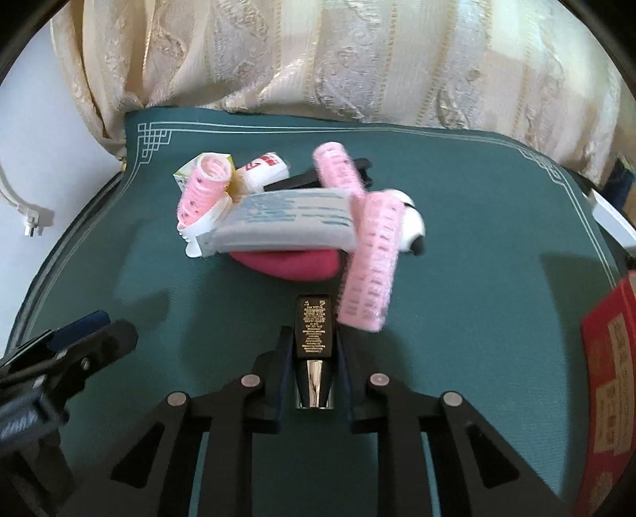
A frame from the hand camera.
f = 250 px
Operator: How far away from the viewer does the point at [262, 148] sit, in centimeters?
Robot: The point at [262, 148] sits about 30.8 cm away.
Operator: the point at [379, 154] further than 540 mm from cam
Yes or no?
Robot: no
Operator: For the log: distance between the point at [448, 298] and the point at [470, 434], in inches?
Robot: Close to 3.8 in.
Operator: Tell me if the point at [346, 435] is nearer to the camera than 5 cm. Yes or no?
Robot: no
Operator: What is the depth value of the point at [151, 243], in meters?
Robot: Roughly 0.215 m from the viewpoint.
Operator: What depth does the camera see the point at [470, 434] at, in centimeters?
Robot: 5.2 cm from the camera.
